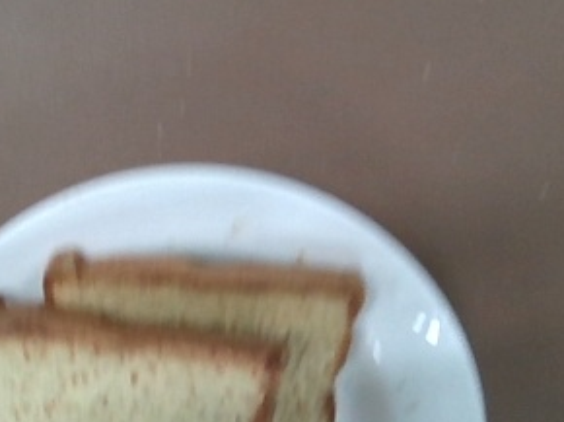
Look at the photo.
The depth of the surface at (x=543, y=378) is 12.9 inches.
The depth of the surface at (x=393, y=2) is 11.8 inches.
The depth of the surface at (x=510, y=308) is 12.7 inches.
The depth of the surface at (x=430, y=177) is 12.3 inches.
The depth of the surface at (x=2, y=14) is 11.1 inches.
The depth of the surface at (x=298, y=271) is 11.0 inches.
